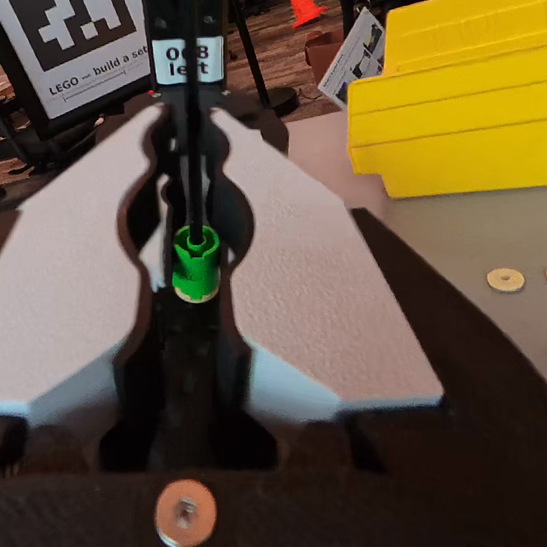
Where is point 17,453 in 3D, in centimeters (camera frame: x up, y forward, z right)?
(-2.0, 6.3, -3.0)

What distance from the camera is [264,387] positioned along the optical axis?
0.076 meters

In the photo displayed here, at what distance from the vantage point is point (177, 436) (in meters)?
0.260

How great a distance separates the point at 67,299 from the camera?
77 millimetres

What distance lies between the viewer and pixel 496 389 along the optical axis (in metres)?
0.075

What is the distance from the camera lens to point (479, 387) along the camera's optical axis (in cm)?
7.5

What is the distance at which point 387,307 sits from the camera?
82 millimetres

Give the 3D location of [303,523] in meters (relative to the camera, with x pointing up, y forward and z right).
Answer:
(-0.022, 0.057, 0.002)

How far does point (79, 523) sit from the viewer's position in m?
0.054

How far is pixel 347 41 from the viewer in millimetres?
1380

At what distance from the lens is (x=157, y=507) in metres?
0.057
